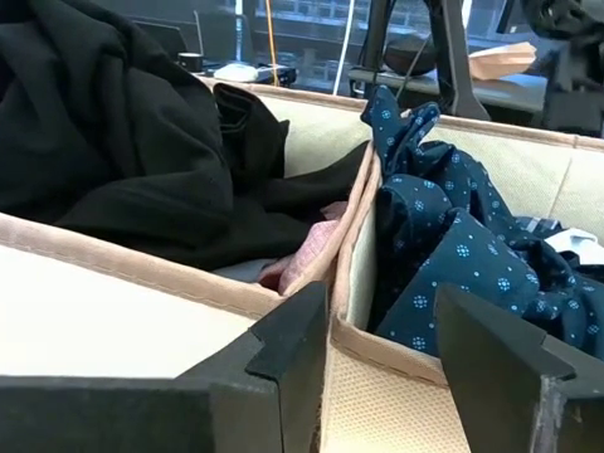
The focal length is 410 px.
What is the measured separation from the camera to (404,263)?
0.194 meters

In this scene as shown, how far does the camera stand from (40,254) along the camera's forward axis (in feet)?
0.451

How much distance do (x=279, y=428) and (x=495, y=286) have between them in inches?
4.52

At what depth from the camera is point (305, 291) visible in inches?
3.82

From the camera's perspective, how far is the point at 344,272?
0.395 feet

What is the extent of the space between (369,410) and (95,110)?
0.194 m

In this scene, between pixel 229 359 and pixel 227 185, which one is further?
pixel 227 185

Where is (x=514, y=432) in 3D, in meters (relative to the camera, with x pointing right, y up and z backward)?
(0.034, -0.033, -0.062)

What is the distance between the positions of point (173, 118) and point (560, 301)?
0.219 m

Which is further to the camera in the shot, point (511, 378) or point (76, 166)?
point (76, 166)

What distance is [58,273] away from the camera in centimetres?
13.8

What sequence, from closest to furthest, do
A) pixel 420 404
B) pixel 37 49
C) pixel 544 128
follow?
1. pixel 420 404
2. pixel 37 49
3. pixel 544 128

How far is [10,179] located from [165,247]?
74mm

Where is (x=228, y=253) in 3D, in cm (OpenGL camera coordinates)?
(-4.0, -1.5, -22.8)

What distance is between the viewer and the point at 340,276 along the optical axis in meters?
0.120

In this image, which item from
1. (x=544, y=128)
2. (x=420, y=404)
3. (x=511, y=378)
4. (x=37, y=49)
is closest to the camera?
(x=511, y=378)

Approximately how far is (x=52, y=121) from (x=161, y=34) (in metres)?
2.243

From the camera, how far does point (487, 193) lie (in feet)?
0.772

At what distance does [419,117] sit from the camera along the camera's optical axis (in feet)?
0.716

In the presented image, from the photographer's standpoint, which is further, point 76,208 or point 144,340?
point 76,208

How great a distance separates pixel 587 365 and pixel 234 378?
0.174 ft

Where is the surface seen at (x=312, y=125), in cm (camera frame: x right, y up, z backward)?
(1.1, 9.4, -38.1)

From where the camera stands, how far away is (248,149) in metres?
0.294
